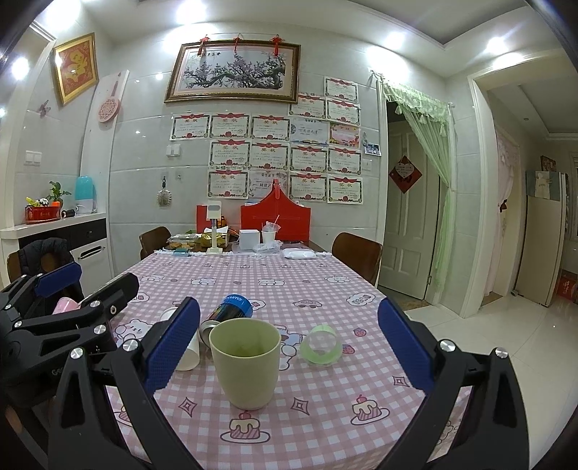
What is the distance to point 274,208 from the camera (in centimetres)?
128.1

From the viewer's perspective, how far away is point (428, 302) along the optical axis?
78.15 inches

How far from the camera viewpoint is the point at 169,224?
1.390 m

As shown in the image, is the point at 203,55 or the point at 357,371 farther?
the point at 203,55

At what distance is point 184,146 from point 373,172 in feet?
4.541

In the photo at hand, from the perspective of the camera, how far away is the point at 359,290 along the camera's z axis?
0.623m

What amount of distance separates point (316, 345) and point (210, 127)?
146.7cm

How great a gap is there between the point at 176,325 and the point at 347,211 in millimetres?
1589

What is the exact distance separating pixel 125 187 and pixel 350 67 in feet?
6.528

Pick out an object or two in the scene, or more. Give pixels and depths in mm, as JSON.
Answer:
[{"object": "checked tablecloth", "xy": [325, 426], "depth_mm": 189}, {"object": "pale green cup", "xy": [245, 361], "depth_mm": 186}]

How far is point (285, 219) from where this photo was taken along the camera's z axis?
1302mm

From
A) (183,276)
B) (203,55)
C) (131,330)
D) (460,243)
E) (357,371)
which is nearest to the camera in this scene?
(357,371)

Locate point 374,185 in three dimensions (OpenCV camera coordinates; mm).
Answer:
(662, -389, 1585)

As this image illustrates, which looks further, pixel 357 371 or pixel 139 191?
pixel 139 191

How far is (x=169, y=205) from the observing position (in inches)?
53.96

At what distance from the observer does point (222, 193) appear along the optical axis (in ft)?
4.664

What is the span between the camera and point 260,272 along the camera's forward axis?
2.480 feet

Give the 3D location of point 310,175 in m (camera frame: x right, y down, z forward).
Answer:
(0.157, -0.418, 1.496)
